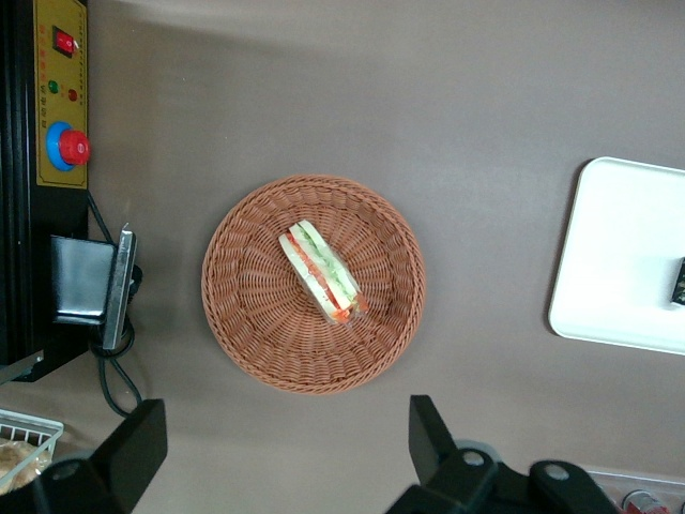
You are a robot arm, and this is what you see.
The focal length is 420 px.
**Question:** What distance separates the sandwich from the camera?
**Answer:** About 50 cm

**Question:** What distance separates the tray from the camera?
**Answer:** About 60 cm

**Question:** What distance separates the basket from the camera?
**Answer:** About 56 cm

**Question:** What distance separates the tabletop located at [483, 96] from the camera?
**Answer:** About 57 cm

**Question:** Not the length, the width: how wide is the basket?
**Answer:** About 29 cm

